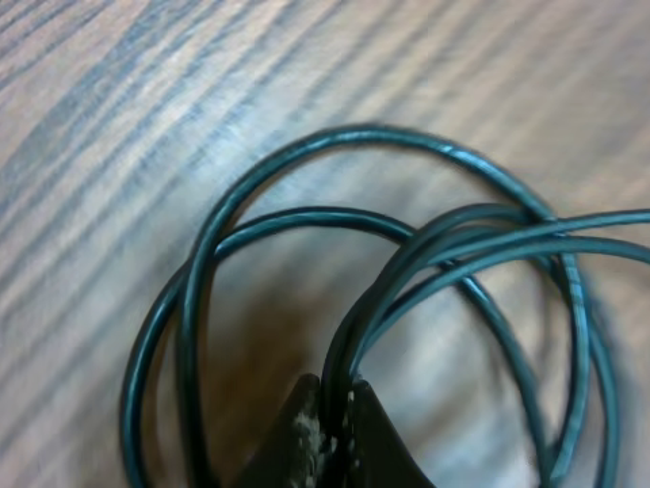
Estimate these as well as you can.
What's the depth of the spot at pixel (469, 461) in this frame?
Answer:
0.119 m or so.
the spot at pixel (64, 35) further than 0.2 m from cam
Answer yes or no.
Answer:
no
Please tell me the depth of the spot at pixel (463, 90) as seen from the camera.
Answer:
Its depth is about 0.125 m.
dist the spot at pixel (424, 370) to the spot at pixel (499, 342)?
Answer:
They're about 0.023 m apart.
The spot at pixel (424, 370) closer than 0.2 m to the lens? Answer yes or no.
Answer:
yes
